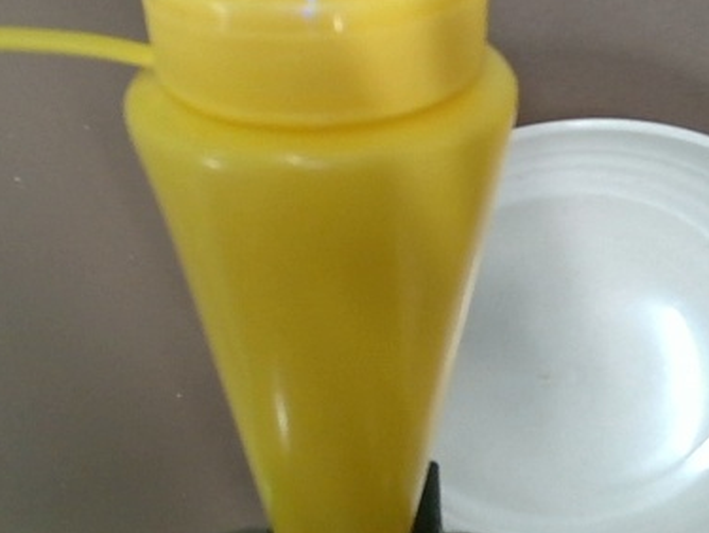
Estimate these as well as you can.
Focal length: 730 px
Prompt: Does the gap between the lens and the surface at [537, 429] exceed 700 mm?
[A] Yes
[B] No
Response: B

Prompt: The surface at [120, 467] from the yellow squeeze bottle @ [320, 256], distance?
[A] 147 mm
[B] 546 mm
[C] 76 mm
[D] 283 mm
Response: D

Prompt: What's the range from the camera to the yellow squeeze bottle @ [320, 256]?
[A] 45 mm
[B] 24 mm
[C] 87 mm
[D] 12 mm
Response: C

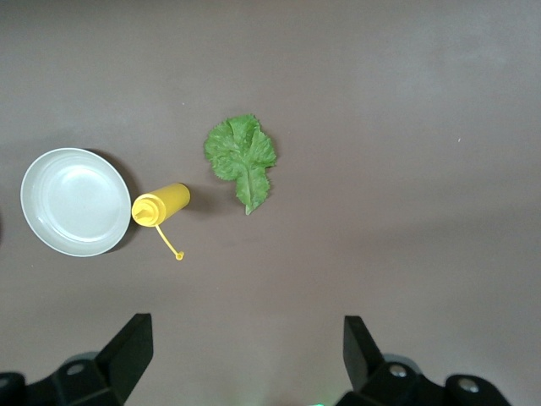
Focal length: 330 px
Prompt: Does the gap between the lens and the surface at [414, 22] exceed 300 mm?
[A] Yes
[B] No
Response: A

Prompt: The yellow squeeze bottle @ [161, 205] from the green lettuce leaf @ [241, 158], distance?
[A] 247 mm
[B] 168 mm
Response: B

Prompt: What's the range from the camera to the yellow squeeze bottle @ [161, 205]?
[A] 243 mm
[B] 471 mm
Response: B

